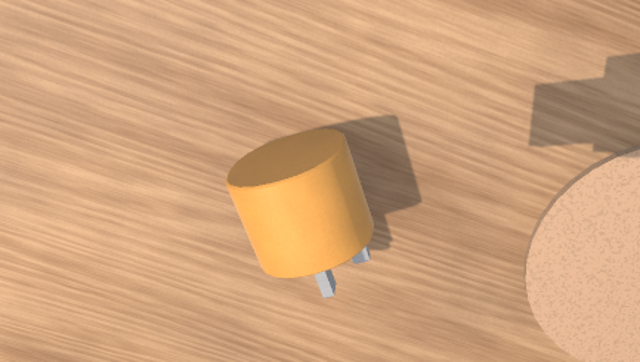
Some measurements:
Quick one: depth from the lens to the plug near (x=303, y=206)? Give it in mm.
about 219 millimetres
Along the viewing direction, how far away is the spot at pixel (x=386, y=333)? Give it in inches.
about 11.3 inches
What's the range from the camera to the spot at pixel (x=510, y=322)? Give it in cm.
about 27.9 centimetres
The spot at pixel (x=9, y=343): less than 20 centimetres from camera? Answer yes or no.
no
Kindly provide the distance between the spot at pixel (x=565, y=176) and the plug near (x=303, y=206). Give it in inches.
about 4.0 inches
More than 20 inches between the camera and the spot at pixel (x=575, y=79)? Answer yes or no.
no
